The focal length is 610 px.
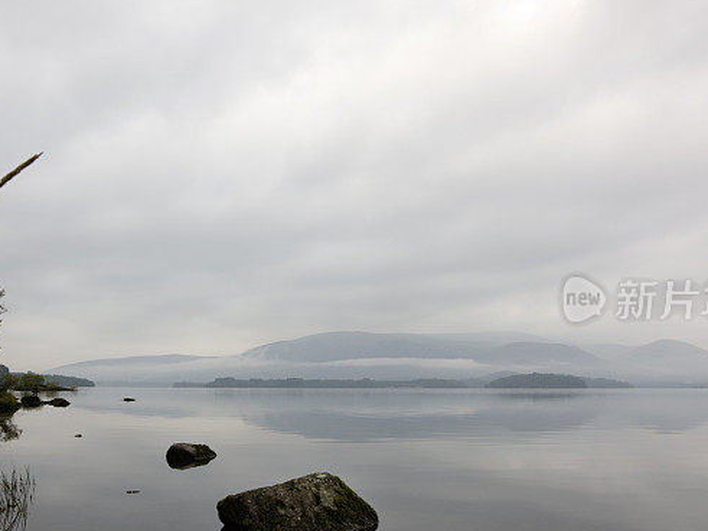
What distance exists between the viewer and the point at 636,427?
64913 millimetres

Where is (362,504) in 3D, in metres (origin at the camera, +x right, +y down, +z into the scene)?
(0.25, 7.87, 19.80)

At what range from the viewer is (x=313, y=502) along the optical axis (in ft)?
59.9

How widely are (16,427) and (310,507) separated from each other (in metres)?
45.6

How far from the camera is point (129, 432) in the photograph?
180ft

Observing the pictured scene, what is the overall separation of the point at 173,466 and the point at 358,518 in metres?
17.4

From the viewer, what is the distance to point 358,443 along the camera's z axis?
47834 mm

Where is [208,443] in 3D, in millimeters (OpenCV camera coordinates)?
(-11609, 14129, 46960)

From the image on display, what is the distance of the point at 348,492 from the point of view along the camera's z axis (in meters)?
19.7

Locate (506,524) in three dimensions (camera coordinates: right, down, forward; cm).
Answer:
(508, 870, 2052)

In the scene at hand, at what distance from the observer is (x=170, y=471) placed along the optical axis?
31.1 metres

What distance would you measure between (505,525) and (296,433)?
39802 millimetres

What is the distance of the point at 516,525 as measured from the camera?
20.3 meters

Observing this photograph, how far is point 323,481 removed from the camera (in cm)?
1919

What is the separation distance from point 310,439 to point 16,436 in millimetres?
23480

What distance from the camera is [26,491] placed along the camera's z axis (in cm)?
2271
